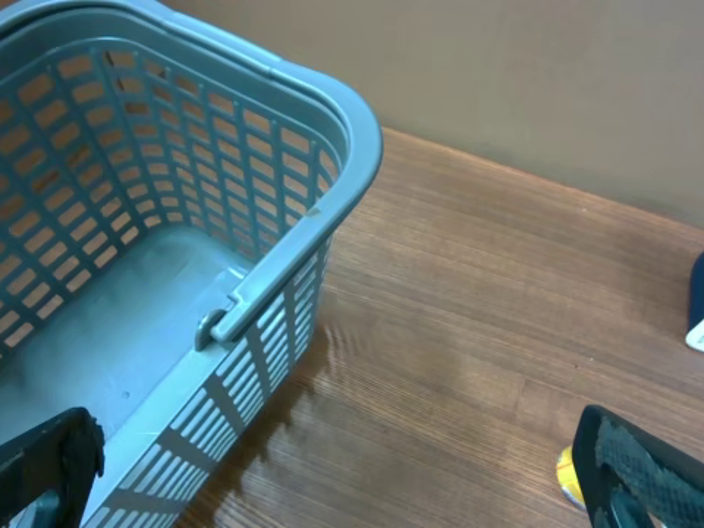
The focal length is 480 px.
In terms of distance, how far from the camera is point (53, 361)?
453mm

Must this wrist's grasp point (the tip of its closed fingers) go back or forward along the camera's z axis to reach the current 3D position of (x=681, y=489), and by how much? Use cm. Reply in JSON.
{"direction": "back", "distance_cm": 2.8}

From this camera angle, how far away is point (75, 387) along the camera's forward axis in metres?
0.44

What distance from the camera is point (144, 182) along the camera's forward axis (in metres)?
0.48

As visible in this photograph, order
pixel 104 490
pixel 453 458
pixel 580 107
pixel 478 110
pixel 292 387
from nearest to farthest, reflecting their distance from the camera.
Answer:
pixel 104 490
pixel 453 458
pixel 292 387
pixel 580 107
pixel 478 110

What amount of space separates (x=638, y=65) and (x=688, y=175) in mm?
163

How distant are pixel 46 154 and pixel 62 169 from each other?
2.1 cm

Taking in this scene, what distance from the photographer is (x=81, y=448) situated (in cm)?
8.7

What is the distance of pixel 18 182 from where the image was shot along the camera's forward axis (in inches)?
14.72

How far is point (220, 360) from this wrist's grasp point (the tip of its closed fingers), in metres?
0.12

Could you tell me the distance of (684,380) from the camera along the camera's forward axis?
0.49 m

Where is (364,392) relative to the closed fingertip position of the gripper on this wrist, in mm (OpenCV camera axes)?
(16, 96, 385)

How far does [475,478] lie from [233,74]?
40.0cm

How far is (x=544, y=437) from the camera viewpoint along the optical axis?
46.0cm

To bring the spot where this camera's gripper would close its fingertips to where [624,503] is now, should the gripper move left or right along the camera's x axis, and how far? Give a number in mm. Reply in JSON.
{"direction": "right", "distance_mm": 51}

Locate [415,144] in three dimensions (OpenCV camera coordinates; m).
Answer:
(0.089, -0.168, 0.671)

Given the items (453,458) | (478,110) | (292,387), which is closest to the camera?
(453,458)

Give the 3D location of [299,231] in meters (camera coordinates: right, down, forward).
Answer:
(-0.026, -0.016, 0.235)

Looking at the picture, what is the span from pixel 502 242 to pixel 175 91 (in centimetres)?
40.1

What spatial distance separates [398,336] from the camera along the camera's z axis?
514mm

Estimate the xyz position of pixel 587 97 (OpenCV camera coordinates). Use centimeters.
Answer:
(26.9, -19.0, 54.8)

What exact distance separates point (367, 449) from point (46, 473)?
0.41m

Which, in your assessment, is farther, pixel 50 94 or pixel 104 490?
pixel 50 94

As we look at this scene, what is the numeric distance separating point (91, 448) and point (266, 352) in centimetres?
23.6

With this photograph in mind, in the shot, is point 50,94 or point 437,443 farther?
point 437,443

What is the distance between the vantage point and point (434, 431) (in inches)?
18.14

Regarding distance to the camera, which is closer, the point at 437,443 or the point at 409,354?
the point at 437,443
